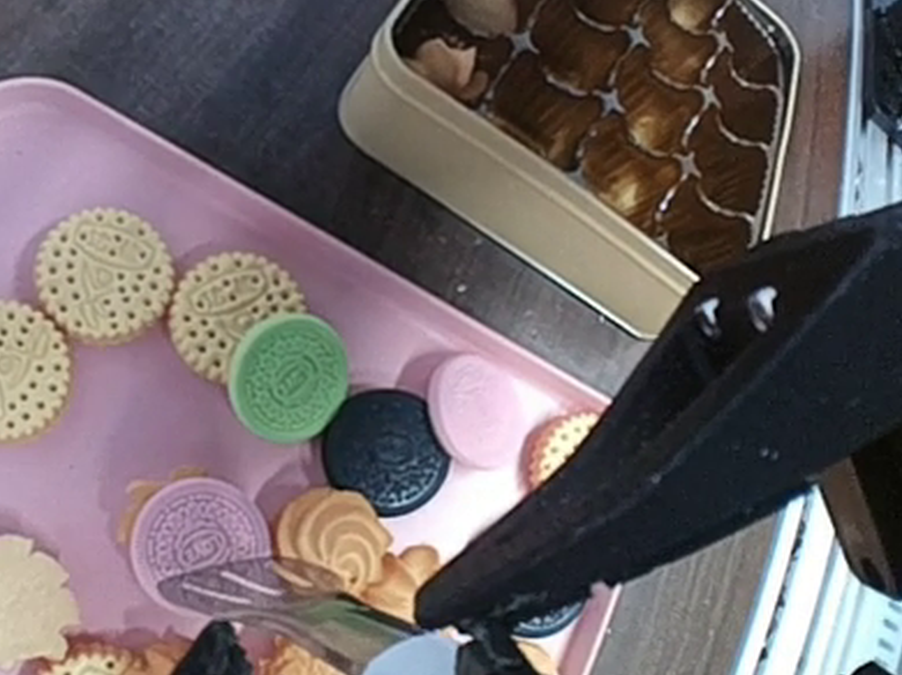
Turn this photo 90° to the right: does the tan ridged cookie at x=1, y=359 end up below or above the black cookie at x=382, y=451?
above
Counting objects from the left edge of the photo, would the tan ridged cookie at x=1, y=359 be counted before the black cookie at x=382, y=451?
yes
